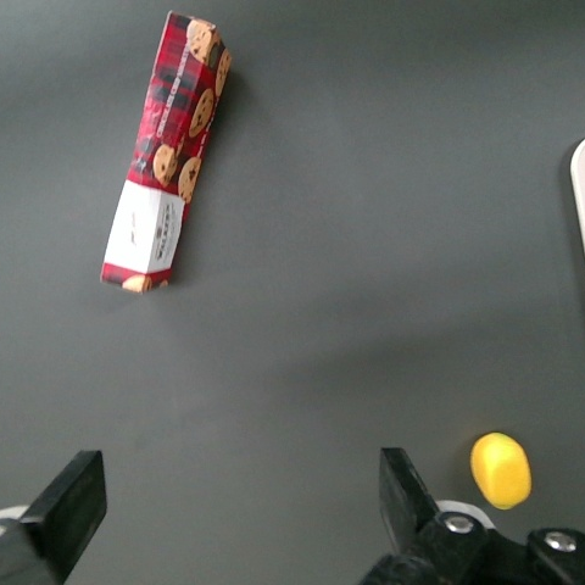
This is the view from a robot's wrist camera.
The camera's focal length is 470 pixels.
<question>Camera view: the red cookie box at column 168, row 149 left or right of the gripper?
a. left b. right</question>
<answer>a</answer>
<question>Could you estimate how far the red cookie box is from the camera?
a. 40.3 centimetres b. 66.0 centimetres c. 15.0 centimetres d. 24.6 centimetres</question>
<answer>a</answer>
